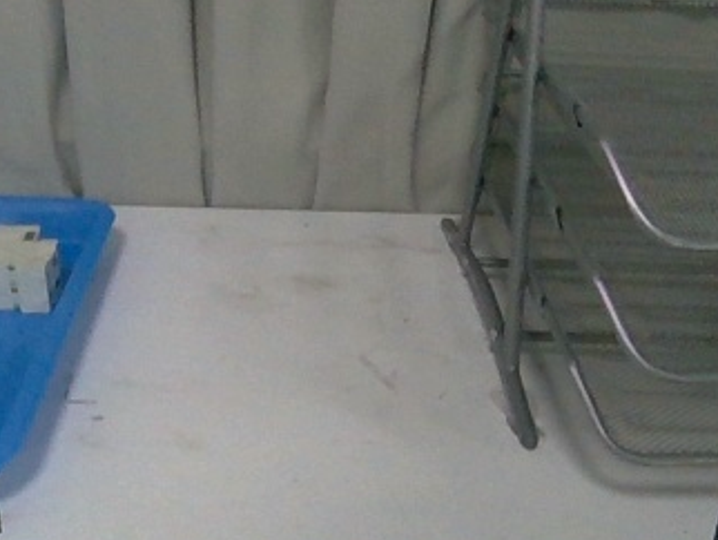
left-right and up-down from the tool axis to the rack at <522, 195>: right by 14.0 cm, down by 13.2 cm
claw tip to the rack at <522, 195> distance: 43.0 cm
